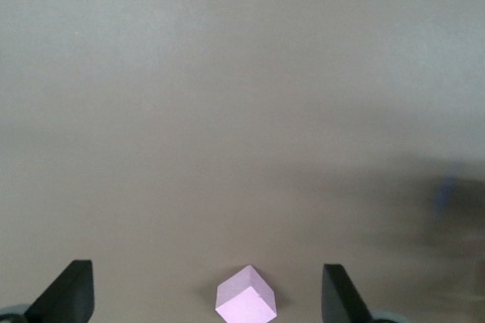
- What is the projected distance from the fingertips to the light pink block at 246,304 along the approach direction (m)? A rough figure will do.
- 0.36 m
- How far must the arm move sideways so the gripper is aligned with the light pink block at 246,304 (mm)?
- right by 28 mm
